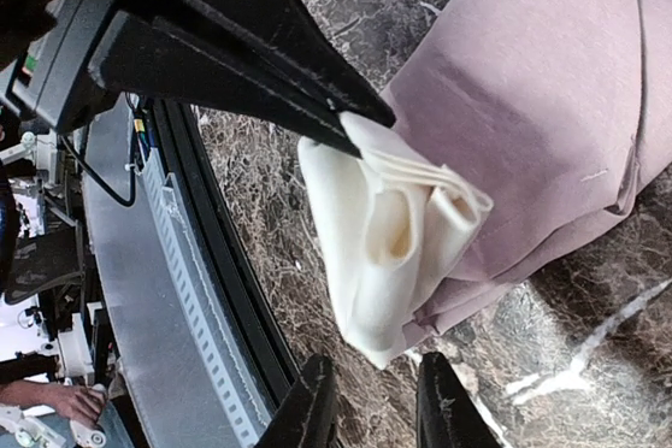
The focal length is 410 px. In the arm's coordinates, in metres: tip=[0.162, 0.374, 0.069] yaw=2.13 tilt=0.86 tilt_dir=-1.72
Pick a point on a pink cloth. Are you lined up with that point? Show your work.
Pink cloth: pixel (606, 28)
Spot straight below the gripper: (484, 334)
Error right in the image ≈ 0.050 m
Error up in the image ≈ 0.096 m
Image right, in the arm's axes = (cos(yaw), sin(yaw)) = (cos(2.13), sin(2.13)) = (-0.531, 0.848)
Image up, in the arm's axes = (-sin(yaw), cos(yaw)) = (-0.848, -0.531)
Move = error right · image right + error up · image up = 0.050 · (-0.531, 0.848) + 0.096 · (-0.848, -0.531) = (-0.108, -0.009) m
Target = tip + move = (0.162, 0.374) + (-0.108, -0.009) = (0.054, 0.365) m
Distance to move = √((-0.108)² + (-0.009)²) = 0.108 m
Lined up (within 0.02 m)? 0.108 ≥ 0.02, so no
